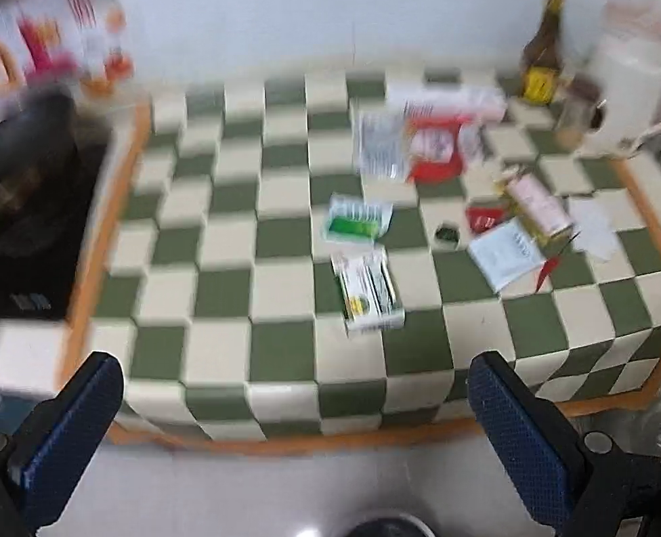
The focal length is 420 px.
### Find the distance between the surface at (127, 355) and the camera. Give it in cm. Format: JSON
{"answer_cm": 44.5}

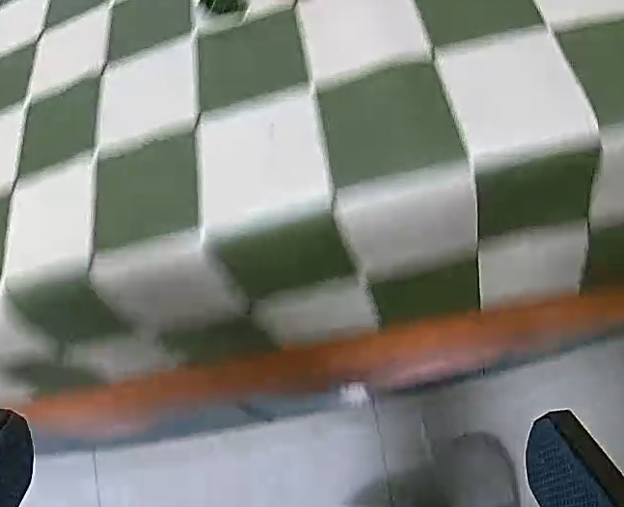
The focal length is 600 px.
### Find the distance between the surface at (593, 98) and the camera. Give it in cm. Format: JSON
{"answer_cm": 29.5}

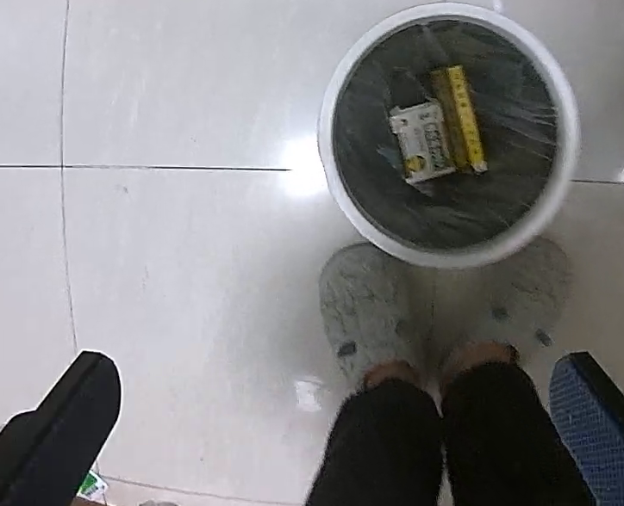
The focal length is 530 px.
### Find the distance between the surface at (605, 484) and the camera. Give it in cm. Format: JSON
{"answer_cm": 9.1}

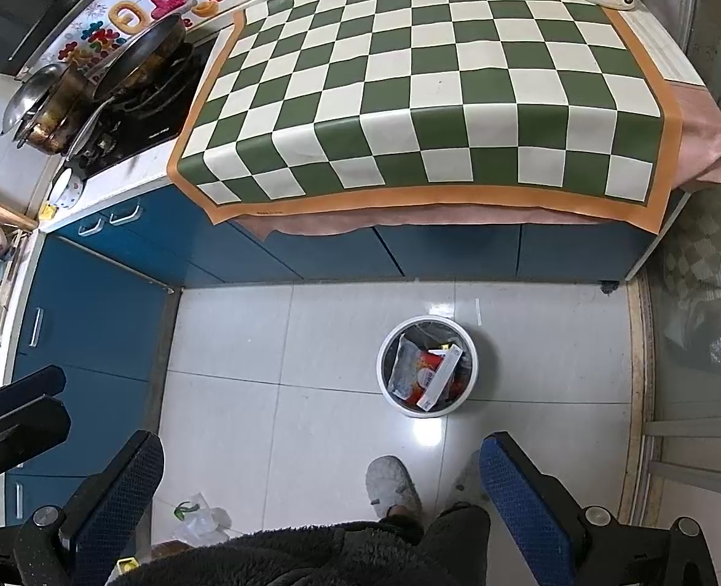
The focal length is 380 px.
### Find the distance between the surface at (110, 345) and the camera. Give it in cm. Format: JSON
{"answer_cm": 119.5}

